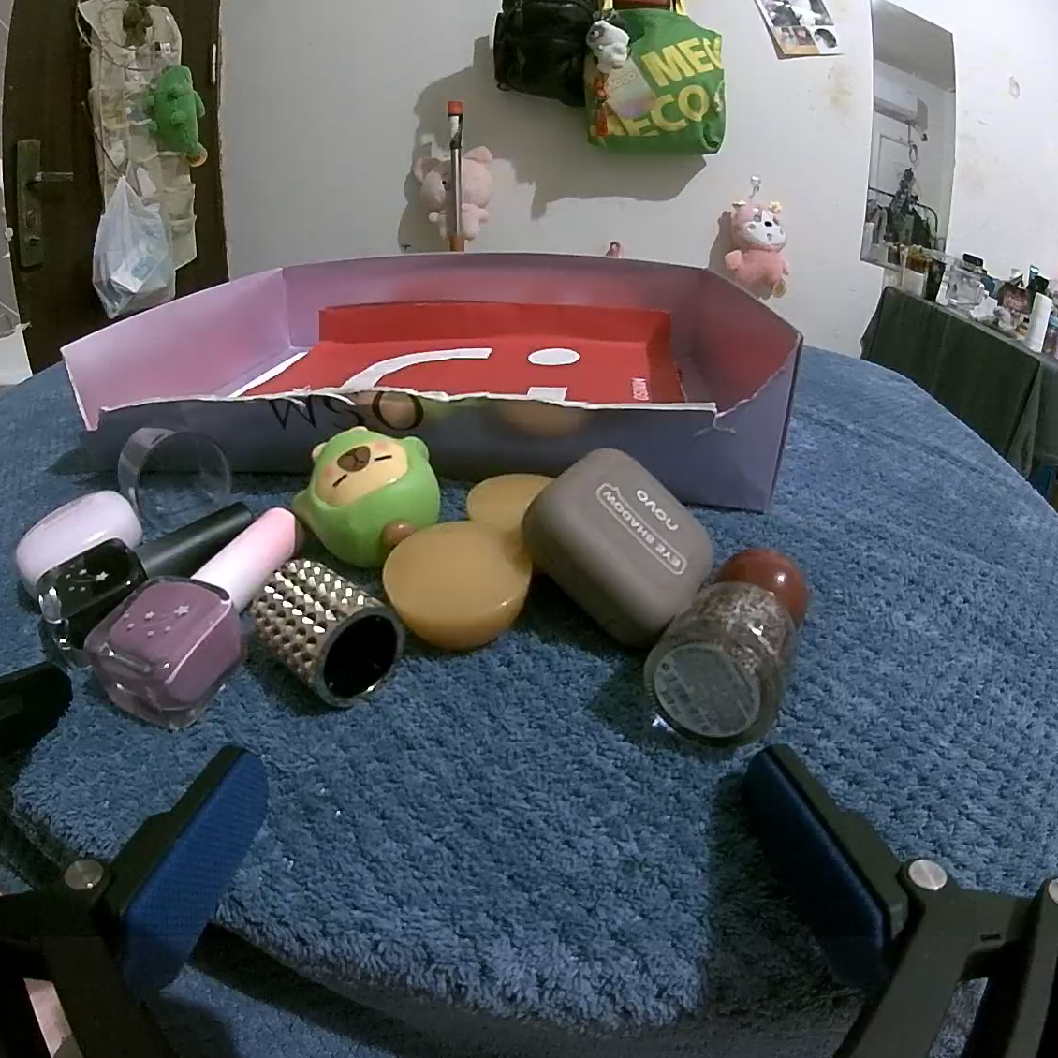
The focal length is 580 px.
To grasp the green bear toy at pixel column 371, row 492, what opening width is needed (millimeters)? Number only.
43
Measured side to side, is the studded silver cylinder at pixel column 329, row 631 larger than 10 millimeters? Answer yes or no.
Yes
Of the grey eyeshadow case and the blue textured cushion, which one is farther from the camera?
grey eyeshadow case
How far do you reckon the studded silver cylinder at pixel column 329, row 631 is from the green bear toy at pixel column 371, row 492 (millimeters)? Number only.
54
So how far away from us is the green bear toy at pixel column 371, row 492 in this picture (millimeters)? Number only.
156
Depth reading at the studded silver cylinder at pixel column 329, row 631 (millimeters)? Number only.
116
